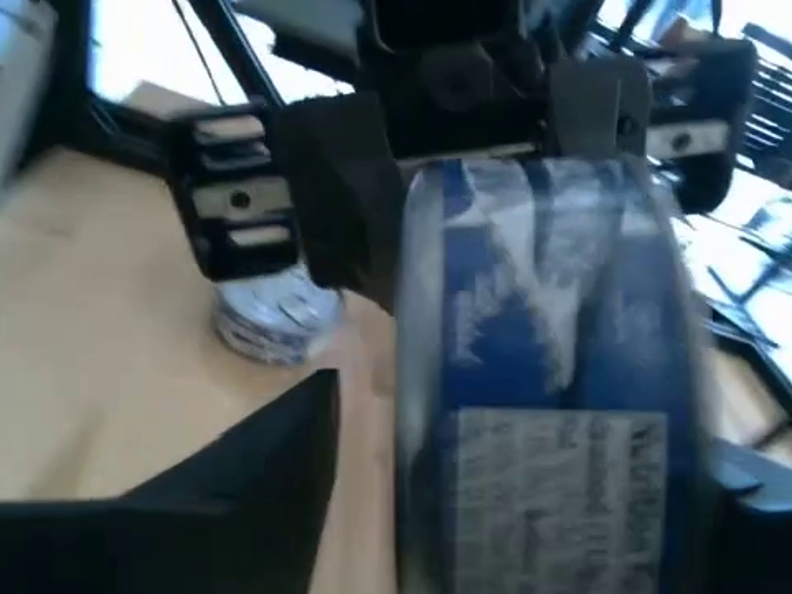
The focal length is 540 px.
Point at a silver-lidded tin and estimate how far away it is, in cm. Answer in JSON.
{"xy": [276, 314], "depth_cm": 33.0}
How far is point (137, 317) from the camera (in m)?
0.323
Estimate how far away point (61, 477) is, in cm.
24.0
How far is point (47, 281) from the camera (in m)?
0.317
